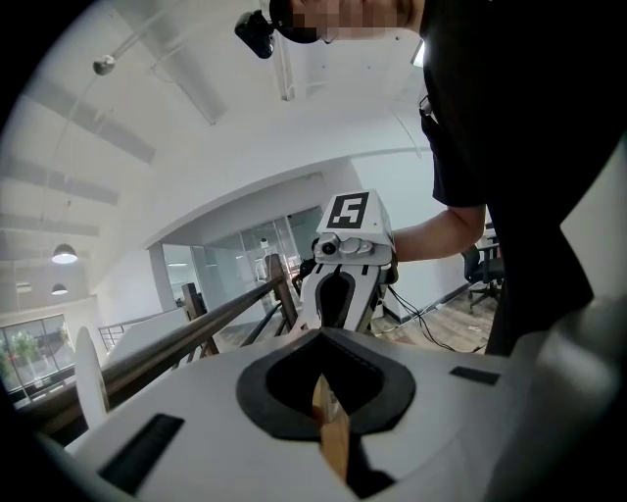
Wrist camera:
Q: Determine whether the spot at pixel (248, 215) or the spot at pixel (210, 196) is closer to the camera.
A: the spot at pixel (210, 196)
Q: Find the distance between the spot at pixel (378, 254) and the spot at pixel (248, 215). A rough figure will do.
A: 3.9 metres
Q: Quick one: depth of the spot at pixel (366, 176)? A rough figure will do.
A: 1.6 metres
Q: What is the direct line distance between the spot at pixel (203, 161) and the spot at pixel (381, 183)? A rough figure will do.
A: 2.5 metres
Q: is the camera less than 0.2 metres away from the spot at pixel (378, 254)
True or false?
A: true
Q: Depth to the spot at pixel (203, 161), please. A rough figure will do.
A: 1.6 metres
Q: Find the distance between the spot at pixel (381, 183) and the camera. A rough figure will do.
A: 1.6 metres
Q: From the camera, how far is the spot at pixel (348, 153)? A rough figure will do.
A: 1.5 metres
